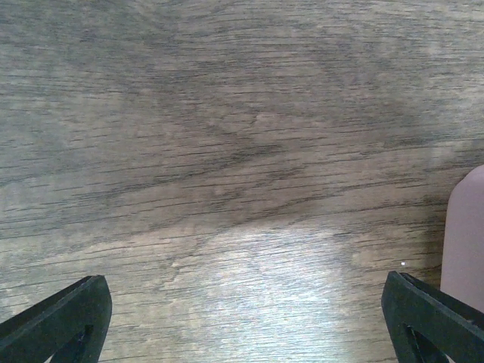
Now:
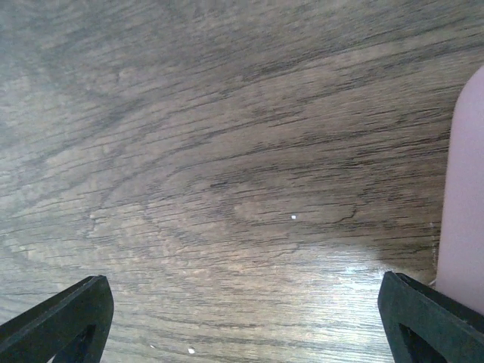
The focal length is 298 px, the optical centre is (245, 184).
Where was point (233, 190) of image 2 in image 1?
[355, 239]
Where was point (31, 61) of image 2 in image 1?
[133, 78]
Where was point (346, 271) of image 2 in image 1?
hidden
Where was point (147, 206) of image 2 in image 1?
[257, 253]
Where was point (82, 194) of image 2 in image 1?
[167, 239]
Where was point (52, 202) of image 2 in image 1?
[114, 246]
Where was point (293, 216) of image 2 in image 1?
[403, 263]
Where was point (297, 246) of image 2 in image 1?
hidden
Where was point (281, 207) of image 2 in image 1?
[394, 255]
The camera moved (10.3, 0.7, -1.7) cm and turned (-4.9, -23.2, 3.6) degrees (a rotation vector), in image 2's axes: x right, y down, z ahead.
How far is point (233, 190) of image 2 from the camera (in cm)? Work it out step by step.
Match in image 1: (355, 239)
Lens distortion: small
Without the rotation = (355, 239) rotated by (4.9, 23.2, -3.6) degrees = (528, 211)
Disparity in x = 528 − 233 = 295 px
Pixels from centre = 528 − 245 = 283 px
Depth = (focal length × move right − pixels from centre × move ahead) ÷ disparity = (298 × 10.3 − 283 × (-1.7)) ÷ 295 = (3069.4 − (-481.1)) ÷ 295 = 3550.5 ÷ 295 = 12.0 cm
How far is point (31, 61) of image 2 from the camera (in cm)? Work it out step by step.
Match in image 1: (133, 78)
Lens distortion: small
Without the rotation = (133, 78) rotated by (4.9, 23.2, -3.6) degrees = (250, 60)
Disparity in x = 250 − 31 = 219 px
Pixels from centre = 250 − 245 = 5 px
Depth = (focal length × move right − pixels from centre × move ahead) ÷ disparity = (298 × 10.3 − 5 × (-1.7)) ÷ 219 = (3069.4 − (-8.5)) ÷ 219 = 3077.9 ÷ 219 = 14.1 cm
